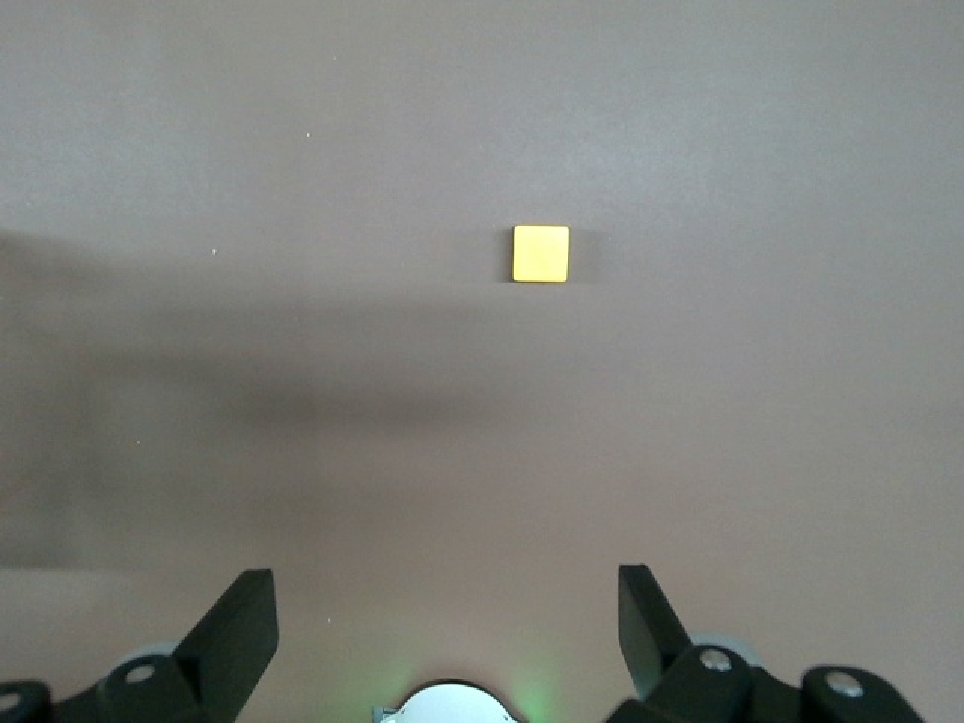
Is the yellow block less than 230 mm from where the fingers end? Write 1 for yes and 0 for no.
0

